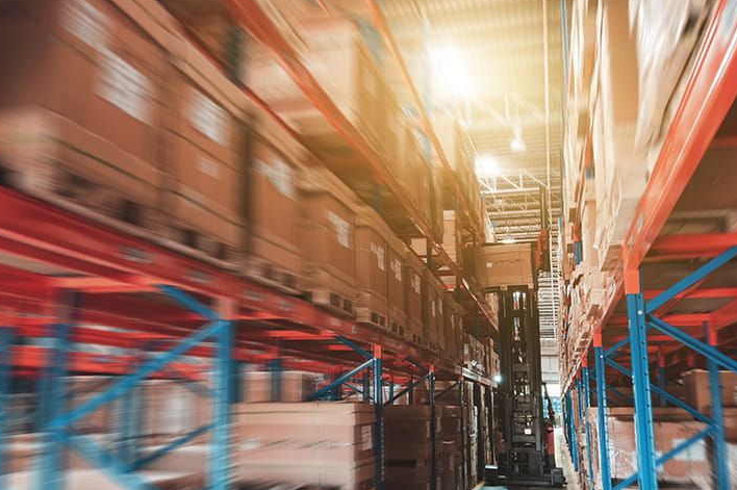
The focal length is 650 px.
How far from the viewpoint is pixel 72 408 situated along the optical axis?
4.90 metres

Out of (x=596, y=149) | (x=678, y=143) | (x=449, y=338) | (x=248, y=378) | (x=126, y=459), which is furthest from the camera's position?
(x=449, y=338)

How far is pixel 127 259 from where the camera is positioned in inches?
96.1

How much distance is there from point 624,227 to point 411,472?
17.9 ft

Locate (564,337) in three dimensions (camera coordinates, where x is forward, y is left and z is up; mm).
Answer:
(14483, -4348, -2070)

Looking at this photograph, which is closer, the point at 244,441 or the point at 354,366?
the point at 244,441

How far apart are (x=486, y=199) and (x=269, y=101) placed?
16396mm

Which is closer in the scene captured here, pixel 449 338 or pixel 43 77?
pixel 43 77

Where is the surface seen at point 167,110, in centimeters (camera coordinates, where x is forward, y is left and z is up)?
(264, 83, 55)

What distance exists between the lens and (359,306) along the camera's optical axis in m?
4.99

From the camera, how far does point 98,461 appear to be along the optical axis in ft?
9.67

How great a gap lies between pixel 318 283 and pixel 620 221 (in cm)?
198

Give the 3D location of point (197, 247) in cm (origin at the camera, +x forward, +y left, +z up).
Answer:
(277, 74, -1)

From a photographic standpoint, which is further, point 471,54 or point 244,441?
point 471,54

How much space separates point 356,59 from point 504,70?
698 centimetres

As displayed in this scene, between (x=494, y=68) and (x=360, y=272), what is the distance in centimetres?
716

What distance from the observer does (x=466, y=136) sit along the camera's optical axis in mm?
13369

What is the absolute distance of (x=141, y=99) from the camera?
2.45m

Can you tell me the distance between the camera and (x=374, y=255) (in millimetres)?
5372

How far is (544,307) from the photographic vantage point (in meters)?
31.2

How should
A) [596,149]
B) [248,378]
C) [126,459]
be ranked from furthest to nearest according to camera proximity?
[248,378] > [126,459] > [596,149]

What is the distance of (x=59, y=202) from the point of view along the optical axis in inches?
77.5

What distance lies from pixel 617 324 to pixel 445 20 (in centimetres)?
558
